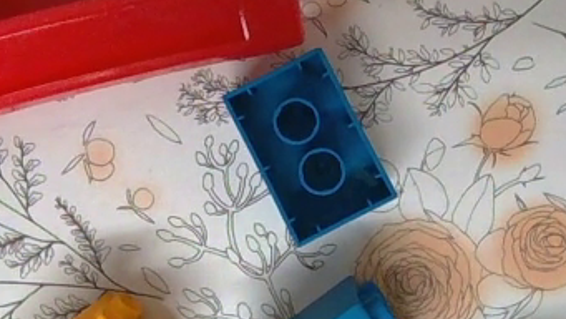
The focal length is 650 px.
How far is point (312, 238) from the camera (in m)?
0.18
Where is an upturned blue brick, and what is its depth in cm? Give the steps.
Pixel: (307, 147)
Edges: (272, 71), (347, 222)
Span in pixels = √((347 − 272)² + (222 − 71)²) = 169 px
Real span ≈ 4.8 cm
Depth = focal length × real span ÷ span in pixels = 650 × 4.8 ÷ 169 = 18.5 cm
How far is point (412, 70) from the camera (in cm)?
20.7
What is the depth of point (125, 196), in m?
0.21
